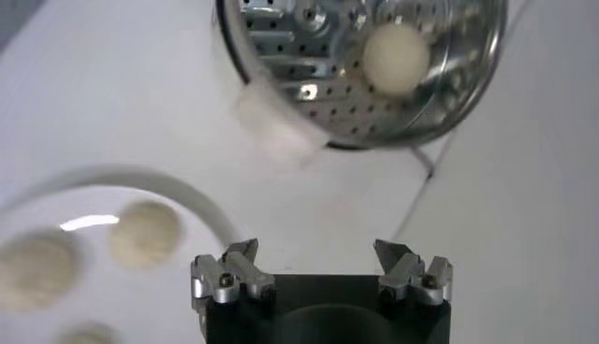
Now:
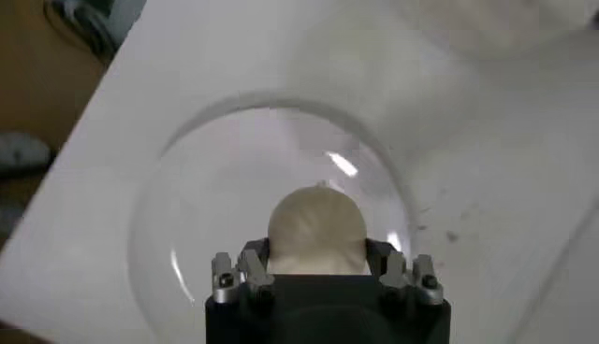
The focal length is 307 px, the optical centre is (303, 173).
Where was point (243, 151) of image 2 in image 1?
[106, 232]
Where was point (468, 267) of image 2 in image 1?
hidden
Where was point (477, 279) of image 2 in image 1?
hidden
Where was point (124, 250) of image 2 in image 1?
out of view
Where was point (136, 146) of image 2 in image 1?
out of view
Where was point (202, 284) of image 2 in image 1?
out of view
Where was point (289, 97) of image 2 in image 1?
[150, 179]
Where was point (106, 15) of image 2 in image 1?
out of view
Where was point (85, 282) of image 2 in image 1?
out of view
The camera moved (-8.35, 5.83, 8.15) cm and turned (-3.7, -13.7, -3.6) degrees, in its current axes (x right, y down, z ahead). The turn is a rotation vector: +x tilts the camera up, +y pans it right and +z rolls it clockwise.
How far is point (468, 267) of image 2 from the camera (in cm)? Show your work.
Match in image 1: hidden, so can't triangulate
Depth by eye: about 39.9 cm
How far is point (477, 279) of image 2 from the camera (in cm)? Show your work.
Match in image 1: hidden, so can't triangulate
Depth by eye: about 40.2 cm
